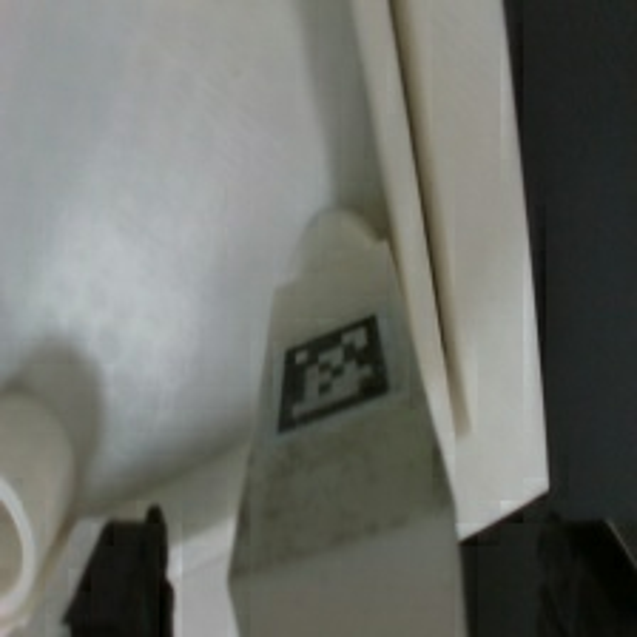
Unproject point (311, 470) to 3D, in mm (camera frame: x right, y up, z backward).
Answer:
(-2, -14, -71)

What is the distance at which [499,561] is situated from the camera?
0.17m

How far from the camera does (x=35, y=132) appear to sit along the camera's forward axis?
131mm

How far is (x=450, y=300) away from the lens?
0.12 metres

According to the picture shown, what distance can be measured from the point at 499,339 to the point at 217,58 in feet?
0.29

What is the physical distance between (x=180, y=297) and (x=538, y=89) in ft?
0.38

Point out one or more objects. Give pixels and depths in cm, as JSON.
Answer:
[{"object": "tagged leg", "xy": [336, 385], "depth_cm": 8.4}, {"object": "white panel", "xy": [172, 257], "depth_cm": 14.0}]

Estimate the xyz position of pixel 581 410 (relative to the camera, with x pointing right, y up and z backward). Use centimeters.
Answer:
(9.0, -1.9, -15.7)

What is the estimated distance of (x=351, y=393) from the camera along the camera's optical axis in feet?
0.27

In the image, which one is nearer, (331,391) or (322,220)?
(331,391)

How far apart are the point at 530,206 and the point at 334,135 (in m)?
0.06

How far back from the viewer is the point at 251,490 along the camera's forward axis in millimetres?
73

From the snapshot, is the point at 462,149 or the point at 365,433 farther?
the point at 462,149

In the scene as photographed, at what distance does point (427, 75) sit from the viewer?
0.345ft

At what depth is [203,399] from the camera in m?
0.15

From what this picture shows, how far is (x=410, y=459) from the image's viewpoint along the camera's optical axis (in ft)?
0.22

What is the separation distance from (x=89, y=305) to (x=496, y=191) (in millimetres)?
122

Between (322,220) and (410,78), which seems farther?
(322,220)
